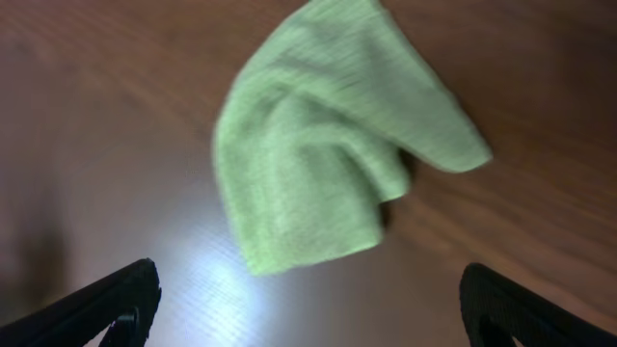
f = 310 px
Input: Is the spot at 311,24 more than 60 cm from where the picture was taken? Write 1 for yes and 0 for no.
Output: 0
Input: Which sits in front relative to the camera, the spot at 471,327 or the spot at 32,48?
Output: The spot at 471,327
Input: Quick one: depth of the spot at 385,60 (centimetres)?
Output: 25.9 cm
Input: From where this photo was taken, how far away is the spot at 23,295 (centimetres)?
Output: 31.1 cm
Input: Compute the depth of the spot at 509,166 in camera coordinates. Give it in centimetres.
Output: 24.2 cm
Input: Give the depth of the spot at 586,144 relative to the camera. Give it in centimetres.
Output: 23.4 cm
